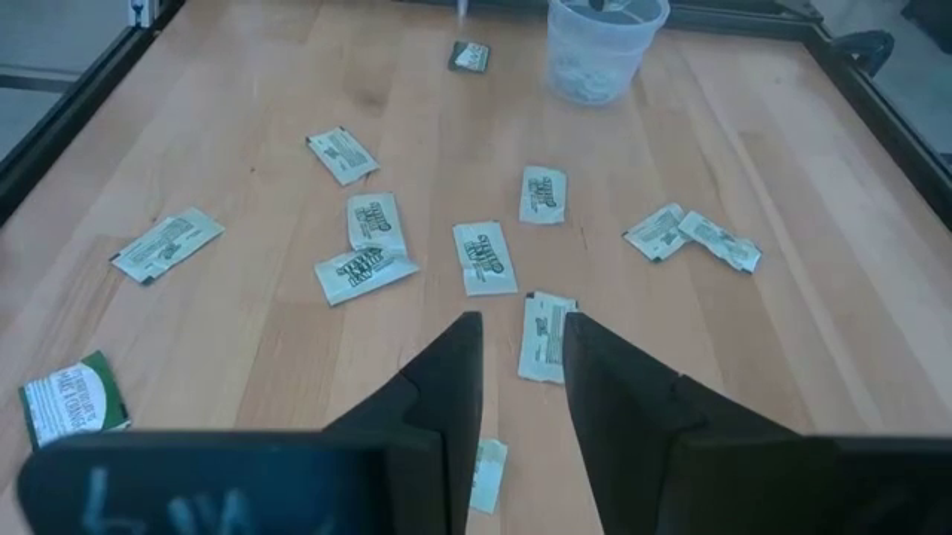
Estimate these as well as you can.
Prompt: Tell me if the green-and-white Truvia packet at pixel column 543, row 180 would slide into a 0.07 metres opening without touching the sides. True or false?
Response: true

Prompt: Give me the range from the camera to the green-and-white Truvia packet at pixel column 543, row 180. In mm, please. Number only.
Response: 391

